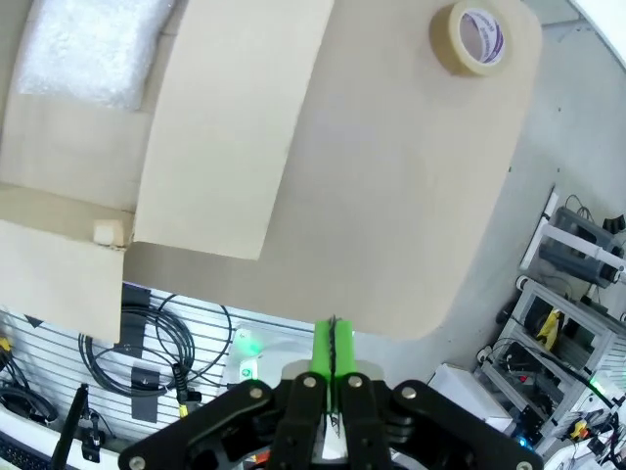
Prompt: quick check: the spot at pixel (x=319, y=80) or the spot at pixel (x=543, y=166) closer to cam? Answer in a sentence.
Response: The spot at pixel (x=319, y=80) is nearer.

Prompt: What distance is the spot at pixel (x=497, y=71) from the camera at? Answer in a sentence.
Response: It's roughly 14.9 inches from the lens.

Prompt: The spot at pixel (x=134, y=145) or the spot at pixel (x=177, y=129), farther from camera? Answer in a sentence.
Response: The spot at pixel (x=134, y=145) is farther.

